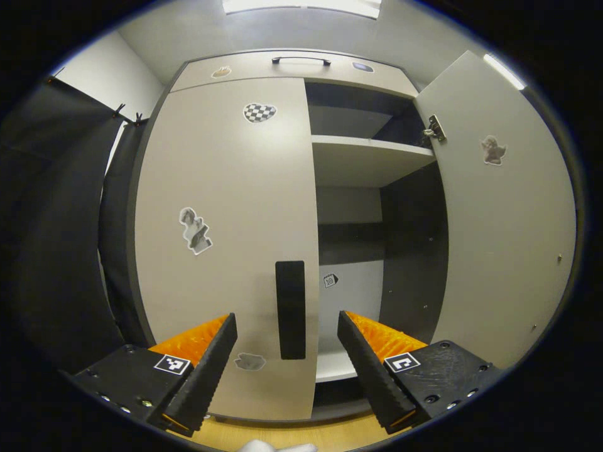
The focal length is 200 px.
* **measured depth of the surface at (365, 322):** 4.9 inches
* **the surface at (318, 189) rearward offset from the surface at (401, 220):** 3.4 inches
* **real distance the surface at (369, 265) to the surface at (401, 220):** 6.8 inches
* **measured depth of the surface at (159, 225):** 8.2 inches
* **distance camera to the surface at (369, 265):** 20.6 inches
